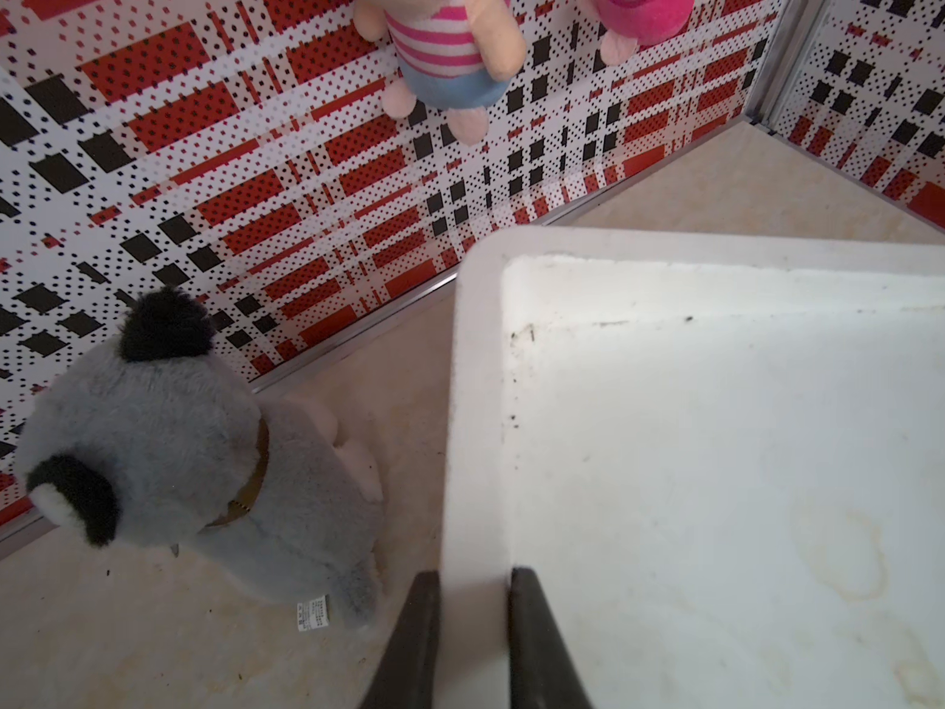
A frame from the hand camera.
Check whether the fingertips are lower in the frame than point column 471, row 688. No.
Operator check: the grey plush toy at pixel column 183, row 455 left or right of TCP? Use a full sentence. The grey plush toy at pixel column 183, row 455 is positioned to the gripper's left.
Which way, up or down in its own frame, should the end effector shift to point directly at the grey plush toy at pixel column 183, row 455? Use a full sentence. For pointing at the grey plush toy at pixel column 183, row 455, the required vertical shift in the gripper's frame is down.
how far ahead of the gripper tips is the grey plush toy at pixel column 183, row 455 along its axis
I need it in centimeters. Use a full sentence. Along where the gripper points, the separation between its tips and the grey plush toy at pixel column 183, row 455 is 11.3 cm.
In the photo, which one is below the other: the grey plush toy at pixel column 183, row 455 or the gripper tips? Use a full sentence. The gripper tips appear below the grey plush toy at pixel column 183, row 455 in the photo.
